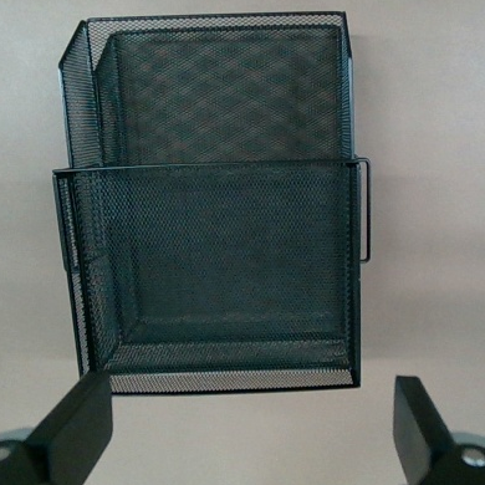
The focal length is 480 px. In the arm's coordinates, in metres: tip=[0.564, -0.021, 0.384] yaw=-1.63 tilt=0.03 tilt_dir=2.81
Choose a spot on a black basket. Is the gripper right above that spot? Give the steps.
Black basket: pixel (213, 205)
Where the gripper would land: (278, 216)
Error right in the image ≈ -0.073 m
Error up in the image ≈ 0.014 m
Image right, in the arm's axes = (cos(yaw), sin(yaw)) = (cos(-1.63), sin(-1.63)) = (-0.059, -0.998)
Image up, in the arm's axes = (-sin(yaw), cos(yaw)) = (0.998, -0.059)
Move = error right × image right + error up × image up = -0.073 × (-0.059, -0.998) + 0.014 × (0.998, -0.059) = (0.018, 0.072) m
New position = tip + move = (0.564, -0.021) + (0.018, 0.072) = (0.582, 0.051) m
Length of the move = √(0.018² + 0.072²) = 0.074 m
Lined up (within 0.02 m)? 0.074 ≥ 0.02, so no
